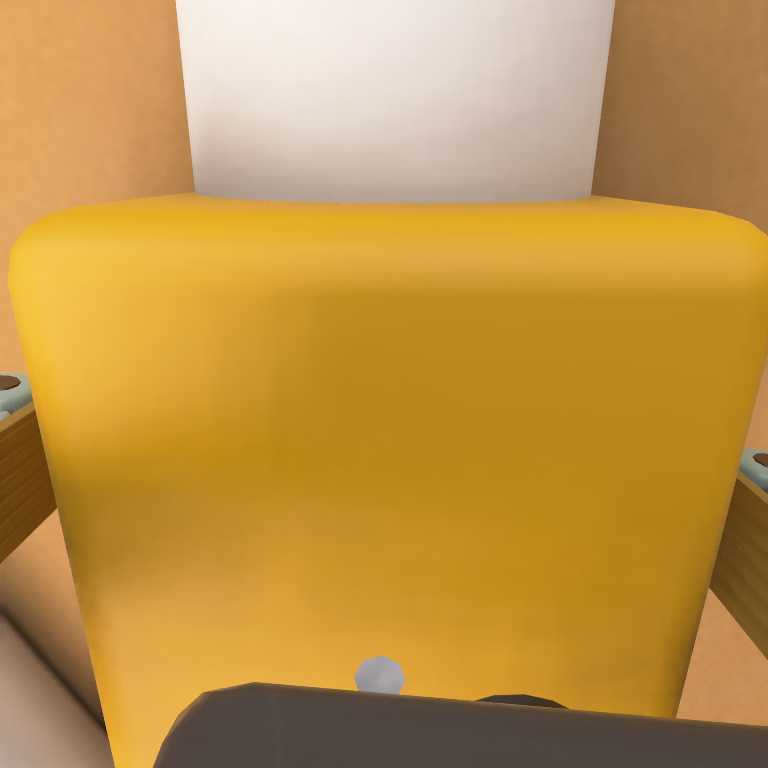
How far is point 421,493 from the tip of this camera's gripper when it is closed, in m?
0.105

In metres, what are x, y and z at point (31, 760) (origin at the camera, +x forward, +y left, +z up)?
(0.267, 0.164, -0.175)

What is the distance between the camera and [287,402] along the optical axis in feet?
0.311

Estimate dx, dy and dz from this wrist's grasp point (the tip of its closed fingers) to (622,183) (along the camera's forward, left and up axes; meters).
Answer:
(0.010, -0.088, 0.085)

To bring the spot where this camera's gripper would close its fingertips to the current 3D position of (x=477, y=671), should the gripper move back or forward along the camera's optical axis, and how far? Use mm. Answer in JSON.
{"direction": "back", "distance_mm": 90}

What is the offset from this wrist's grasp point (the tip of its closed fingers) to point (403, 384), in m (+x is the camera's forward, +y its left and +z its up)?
(-0.111, -0.002, 0.011)

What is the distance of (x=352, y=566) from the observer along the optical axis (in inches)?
4.18

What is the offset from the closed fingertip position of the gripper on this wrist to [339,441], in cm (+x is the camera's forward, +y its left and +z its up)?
(-10.8, 0.9, 0.1)

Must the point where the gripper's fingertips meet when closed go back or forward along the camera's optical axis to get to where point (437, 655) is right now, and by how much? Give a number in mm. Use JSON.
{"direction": "back", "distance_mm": 91}

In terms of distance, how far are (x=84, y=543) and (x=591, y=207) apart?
110 mm

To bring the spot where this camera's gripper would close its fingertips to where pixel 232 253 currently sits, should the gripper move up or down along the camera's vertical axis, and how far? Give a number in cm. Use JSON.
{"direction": "up", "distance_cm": 3.1}

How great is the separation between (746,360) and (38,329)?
0.114 metres

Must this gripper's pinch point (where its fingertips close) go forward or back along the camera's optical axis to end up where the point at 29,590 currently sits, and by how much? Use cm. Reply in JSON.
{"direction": "forward", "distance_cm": 7.7}

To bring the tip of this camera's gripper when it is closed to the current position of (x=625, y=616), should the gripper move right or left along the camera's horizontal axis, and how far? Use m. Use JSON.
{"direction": "right", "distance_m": 0.045}

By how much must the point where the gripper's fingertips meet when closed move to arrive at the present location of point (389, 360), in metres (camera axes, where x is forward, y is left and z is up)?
(-0.113, 0.000, 0.014)

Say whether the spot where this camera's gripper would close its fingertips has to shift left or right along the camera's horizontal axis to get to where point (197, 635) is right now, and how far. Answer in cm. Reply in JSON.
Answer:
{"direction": "left", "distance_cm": 3.8}

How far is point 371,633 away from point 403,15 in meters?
0.113

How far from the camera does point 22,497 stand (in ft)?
0.462

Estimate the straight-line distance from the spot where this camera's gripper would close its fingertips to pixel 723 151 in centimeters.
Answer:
15.6

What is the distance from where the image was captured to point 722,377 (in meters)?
0.093
